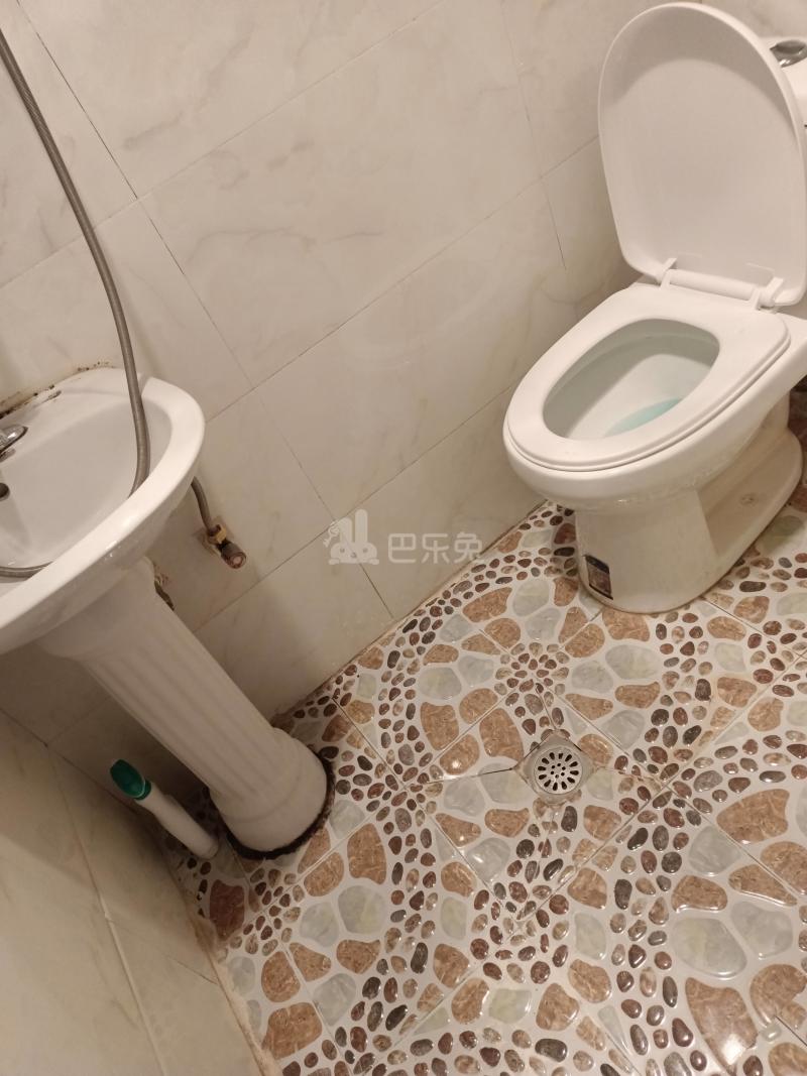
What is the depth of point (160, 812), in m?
1.29
